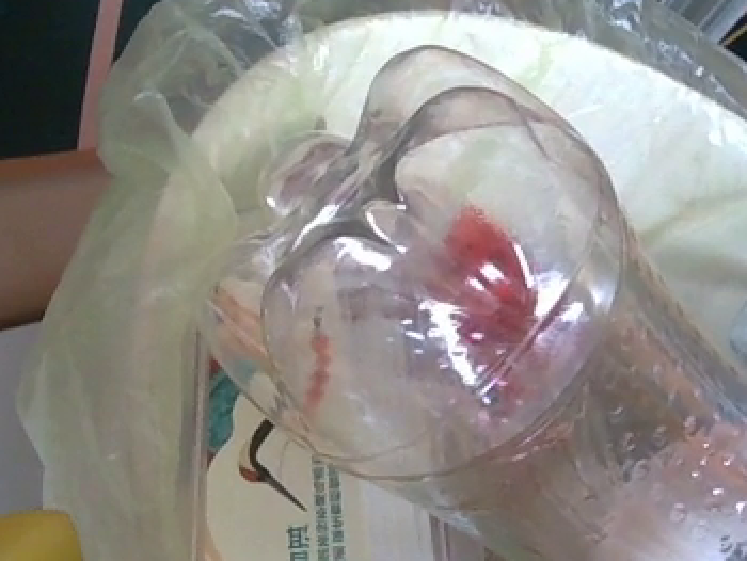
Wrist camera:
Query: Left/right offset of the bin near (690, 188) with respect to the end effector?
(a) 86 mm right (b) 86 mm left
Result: a
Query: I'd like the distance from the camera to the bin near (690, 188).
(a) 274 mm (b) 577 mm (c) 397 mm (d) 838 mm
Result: a
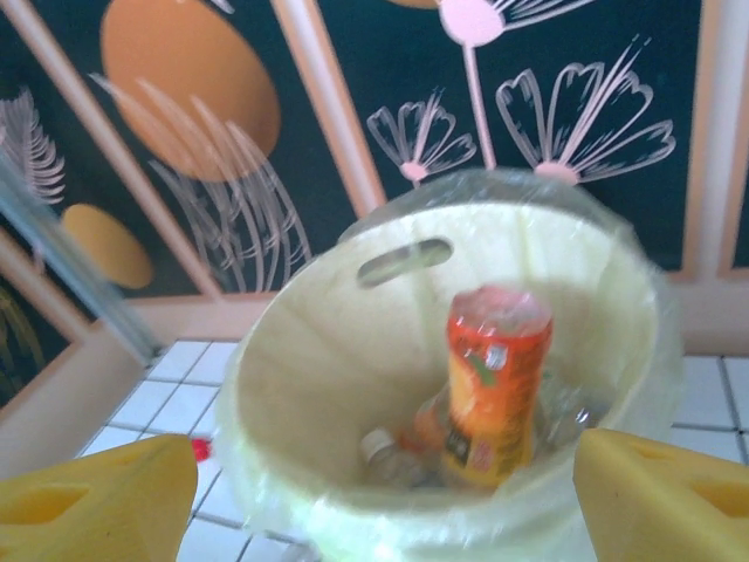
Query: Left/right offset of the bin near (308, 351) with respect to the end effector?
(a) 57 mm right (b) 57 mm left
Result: b
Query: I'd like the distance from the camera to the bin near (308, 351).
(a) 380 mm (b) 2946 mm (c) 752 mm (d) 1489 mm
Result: a
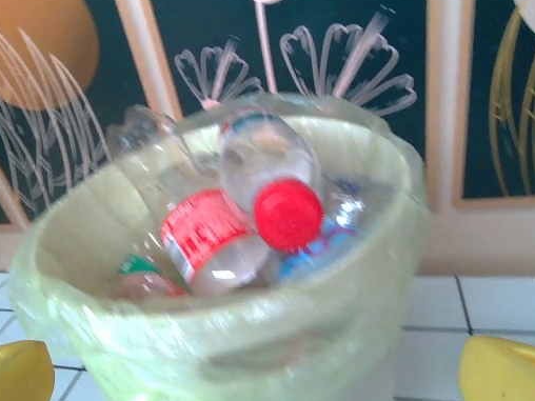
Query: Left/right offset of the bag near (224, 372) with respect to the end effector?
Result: 12 mm left
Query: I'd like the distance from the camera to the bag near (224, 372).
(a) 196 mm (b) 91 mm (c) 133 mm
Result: a
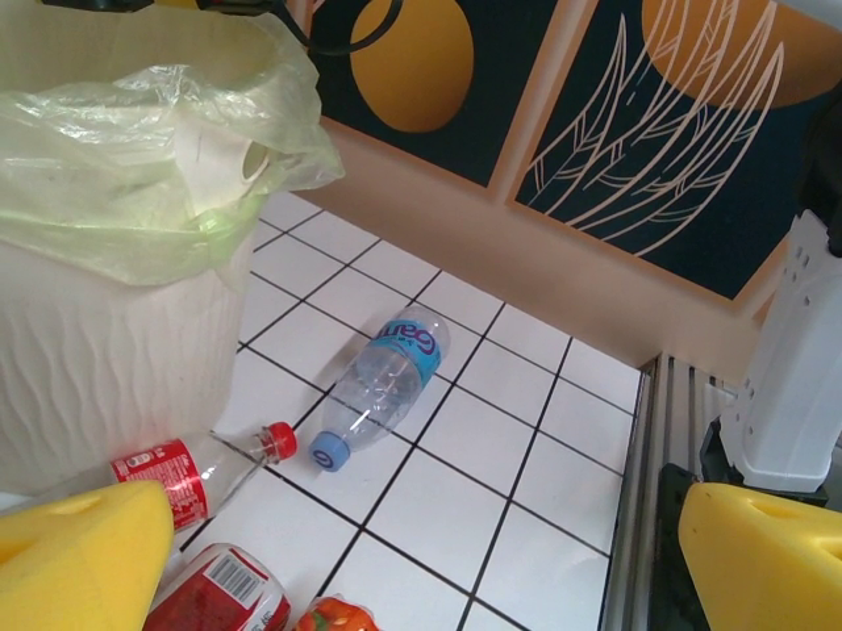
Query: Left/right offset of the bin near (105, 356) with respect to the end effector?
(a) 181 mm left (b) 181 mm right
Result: a
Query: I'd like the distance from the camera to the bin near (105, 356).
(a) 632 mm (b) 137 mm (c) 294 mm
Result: c
